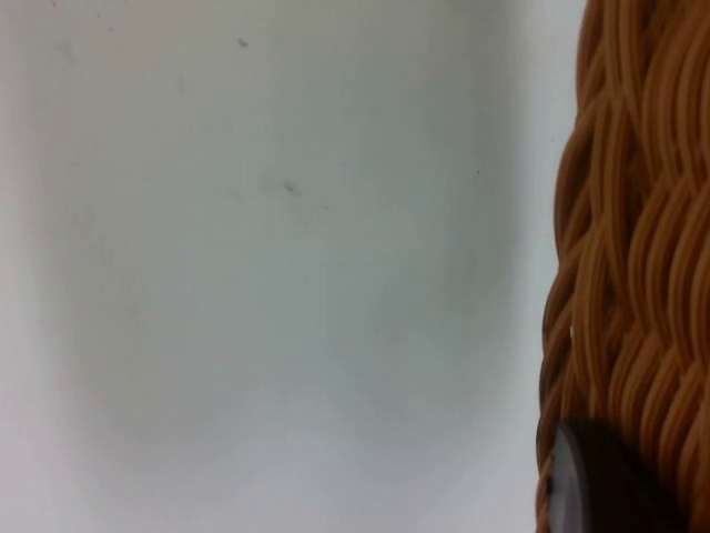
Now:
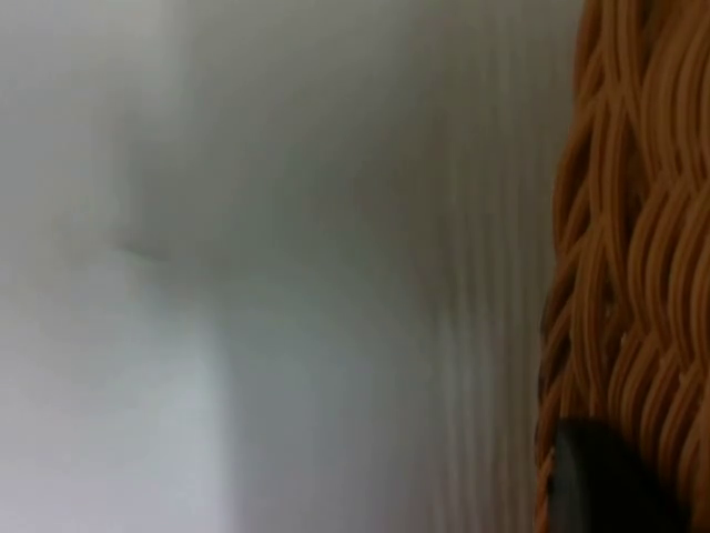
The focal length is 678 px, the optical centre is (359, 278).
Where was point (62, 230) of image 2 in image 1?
[253, 175]
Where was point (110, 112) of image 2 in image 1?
[279, 131]
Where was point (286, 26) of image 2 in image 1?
[353, 107]
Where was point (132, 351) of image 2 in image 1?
[269, 235]
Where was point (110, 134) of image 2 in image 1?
[278, 140]
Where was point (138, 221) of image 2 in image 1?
[281, 178]
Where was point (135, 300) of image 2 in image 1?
[274, 212]
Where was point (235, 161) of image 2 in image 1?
[324, 160]
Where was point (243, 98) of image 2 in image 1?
[331, 134]
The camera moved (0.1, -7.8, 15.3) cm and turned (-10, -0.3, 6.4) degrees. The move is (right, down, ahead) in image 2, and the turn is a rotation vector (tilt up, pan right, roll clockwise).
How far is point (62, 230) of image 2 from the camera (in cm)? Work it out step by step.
Same point in image 1: (253, 175)
Lens distortion: small
With the camera's turn undone = (253, 175) rotated by (10, 0.3, -6.4) degrees = (234, 63)
Shift in x = 234 − 62 = 172 px
Pixels from centre = 234 − 359 = -125 px
Depth = (focal length × move right − pixels from centre × move ahead) / shift = (678 × 0.1 − (-125) × 15.3) / 172 = (67.8 − (-1912.5)) / 172 = 1980.3 / 172 = 11.5 cm
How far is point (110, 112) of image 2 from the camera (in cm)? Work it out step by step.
Same point in image 1: (279, 131)
Lens distortion: small
With the camera's turn undone = (279, 131) rotated by (10, 0.3, -6.4) degrees = (255, 12)
Shift in x = 255 − 110 = 145 px
Pixels from centre = 255 − 359 = -104 px
Depth = (focal length × move right − pixels from centre × move ahead) / shift = (678 × 0.1 − (-104) × 15.3) / 145 = (67.8 − (-1591.2)) / 145 = 1659 / 145 = 11.4 cm
